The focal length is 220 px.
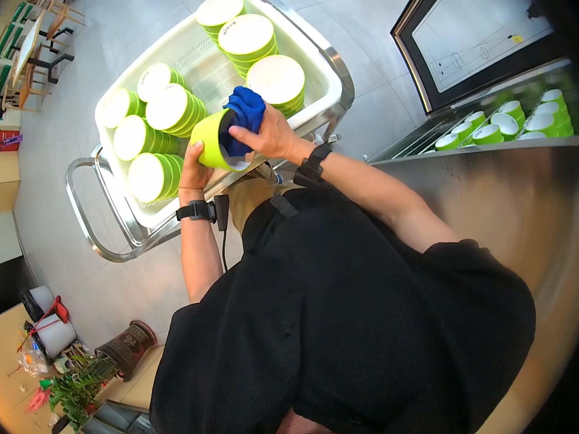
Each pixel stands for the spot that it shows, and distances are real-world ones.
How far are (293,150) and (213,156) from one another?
128 millimetres

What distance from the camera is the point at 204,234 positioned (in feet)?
1.194

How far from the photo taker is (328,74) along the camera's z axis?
36.6cm

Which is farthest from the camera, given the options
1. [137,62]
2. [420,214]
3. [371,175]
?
[137,62]

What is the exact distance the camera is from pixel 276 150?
347 mm

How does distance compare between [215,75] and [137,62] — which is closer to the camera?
[137,62]

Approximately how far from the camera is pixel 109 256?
1.695ft

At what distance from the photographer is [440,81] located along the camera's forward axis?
72.9 centimetres

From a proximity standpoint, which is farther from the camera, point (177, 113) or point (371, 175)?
point (177, 113)

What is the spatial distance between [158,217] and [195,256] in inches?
6.53

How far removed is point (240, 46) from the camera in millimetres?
323

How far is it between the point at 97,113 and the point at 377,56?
148.9cm

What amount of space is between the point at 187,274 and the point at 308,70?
0.477 metres

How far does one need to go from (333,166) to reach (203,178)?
23.1 centimetres

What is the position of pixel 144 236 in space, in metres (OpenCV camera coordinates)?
(-0.456, 0.067, 0.594)

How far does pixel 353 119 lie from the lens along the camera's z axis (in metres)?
1.132

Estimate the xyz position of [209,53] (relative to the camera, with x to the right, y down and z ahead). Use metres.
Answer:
(-0.216, -0.471, 0.480)

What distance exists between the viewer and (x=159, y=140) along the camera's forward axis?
439 millimetres

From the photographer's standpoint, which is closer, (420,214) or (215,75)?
(420,214)

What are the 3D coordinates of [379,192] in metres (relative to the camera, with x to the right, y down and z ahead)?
(0.128, -0.034, 0.295)

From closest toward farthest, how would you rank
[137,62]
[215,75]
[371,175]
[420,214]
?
[420,214], [371,175], [137,62], [215,75]

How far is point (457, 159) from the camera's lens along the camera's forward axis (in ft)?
1.817

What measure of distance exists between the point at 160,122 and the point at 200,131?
0.158 m
